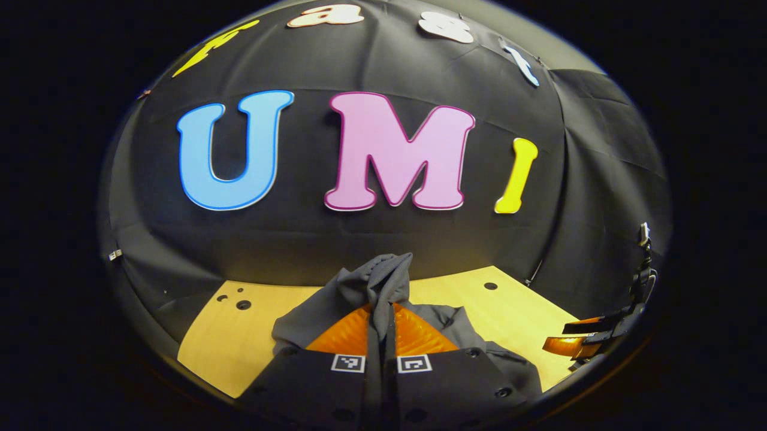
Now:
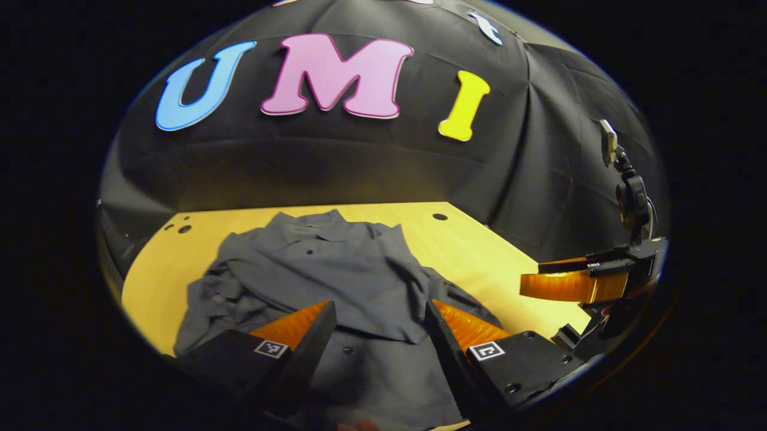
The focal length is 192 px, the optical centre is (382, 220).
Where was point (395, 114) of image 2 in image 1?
[460, 202]
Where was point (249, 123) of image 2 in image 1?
[310, 213]
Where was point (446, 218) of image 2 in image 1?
[496, 286]
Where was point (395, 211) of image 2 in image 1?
[450, 285]
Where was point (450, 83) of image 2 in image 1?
[506, 155]
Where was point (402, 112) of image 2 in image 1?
[466, 199]
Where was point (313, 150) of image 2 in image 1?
[381, 241]
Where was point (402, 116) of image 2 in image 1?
[465, 203]
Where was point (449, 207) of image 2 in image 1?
[496, 272]
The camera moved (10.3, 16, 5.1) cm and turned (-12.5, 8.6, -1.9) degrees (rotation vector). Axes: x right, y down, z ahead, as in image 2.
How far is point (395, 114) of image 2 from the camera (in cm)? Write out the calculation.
In image 1: (460, 202)
Lens distortion: too large to triangulate
Depth by eye ≈ 44.7 cm
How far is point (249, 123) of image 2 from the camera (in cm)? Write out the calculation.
In image 1: (310, 213)
Lens distortion: too large to triangulate
Depth by eye ≈ 33.2 cm
